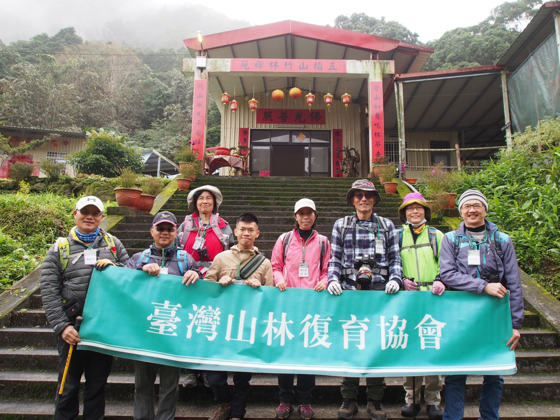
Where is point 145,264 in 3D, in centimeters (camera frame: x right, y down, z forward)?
(-104, 42, 262)

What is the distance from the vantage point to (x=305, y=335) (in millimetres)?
2631

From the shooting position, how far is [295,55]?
1193cm

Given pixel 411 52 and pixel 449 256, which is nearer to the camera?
pixel 449 256

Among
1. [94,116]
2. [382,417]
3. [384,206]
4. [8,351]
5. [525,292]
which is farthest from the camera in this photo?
[94,116]

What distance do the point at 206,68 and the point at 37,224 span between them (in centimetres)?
630

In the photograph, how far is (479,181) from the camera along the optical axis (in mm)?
7281

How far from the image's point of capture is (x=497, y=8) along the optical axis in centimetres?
2978

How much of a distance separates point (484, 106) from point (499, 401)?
38.5 ft

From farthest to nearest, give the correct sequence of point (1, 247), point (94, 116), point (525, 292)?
1. point (94, 116)
2. point (1, 247)
3. point (525, 292)

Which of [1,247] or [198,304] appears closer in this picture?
[198,304]

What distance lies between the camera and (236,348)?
2582 mm

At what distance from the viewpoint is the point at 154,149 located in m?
17.6

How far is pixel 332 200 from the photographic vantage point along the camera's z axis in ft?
23.8

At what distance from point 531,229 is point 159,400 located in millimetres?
5078

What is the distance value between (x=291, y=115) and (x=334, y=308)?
38.2 ft

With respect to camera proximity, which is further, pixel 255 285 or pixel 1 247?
pixel 1 247

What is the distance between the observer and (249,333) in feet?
8.61

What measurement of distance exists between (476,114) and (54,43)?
41826 mm

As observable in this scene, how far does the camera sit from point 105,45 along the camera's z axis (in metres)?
42.0

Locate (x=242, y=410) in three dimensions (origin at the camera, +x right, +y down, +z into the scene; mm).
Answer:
(-280, 1509, 2555)

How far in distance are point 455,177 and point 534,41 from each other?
13.9ft

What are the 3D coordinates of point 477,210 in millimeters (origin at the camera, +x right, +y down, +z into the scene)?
(1524, 3, 2607)
